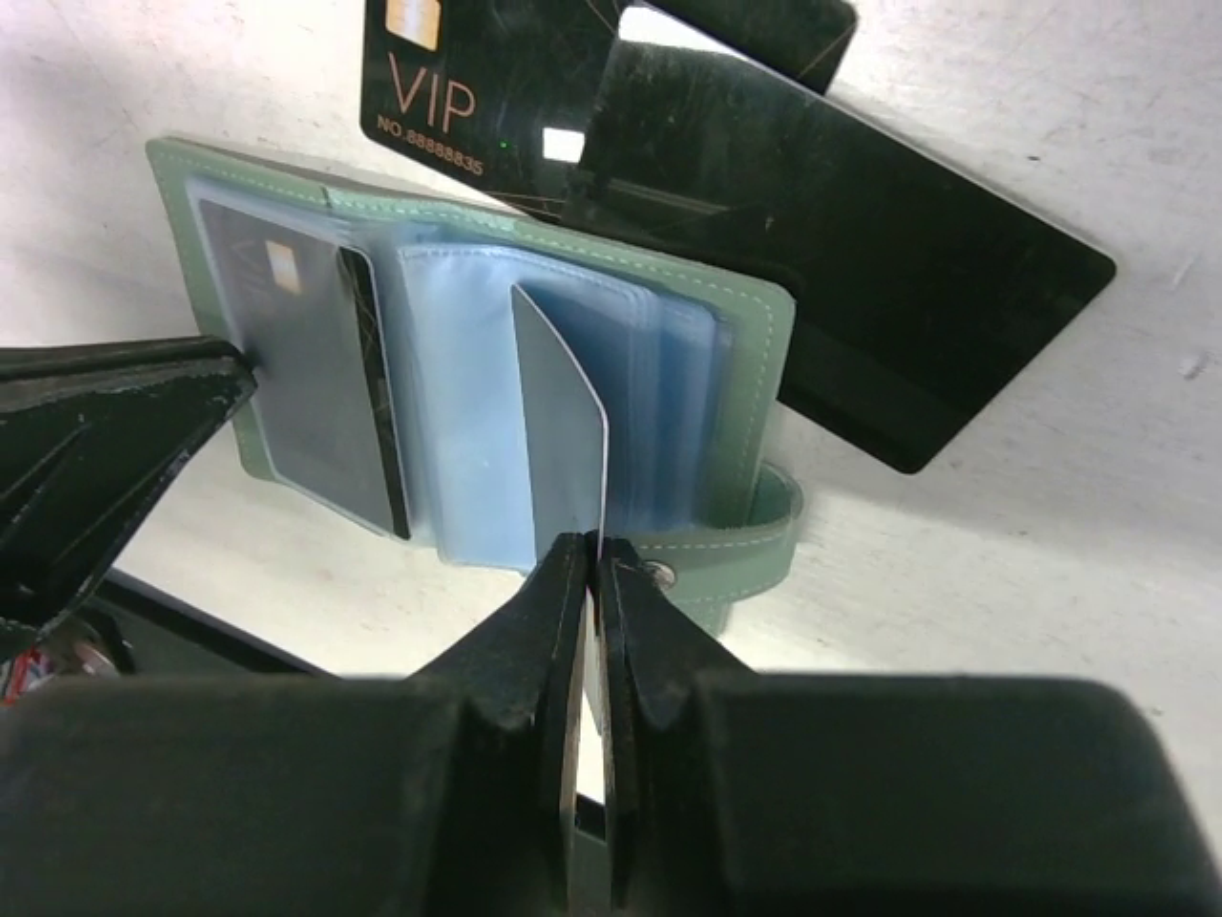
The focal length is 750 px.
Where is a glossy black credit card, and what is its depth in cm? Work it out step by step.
Location: (930, 287)
Endpoints: (587, 132), (1018, 370)
Apparent size = sqrt((1018 - 587)^2 + (370 - 132)^2) = 492 px
Physical size ≈ 8.6 cm
Depth = focal length * physical size / apparent size = 750 * 8.6 / 492 = 13.1 cm
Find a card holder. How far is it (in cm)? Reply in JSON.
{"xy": [489, 381], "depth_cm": 16.7}
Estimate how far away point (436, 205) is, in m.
0.15
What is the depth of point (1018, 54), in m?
0.10
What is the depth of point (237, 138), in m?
0.17
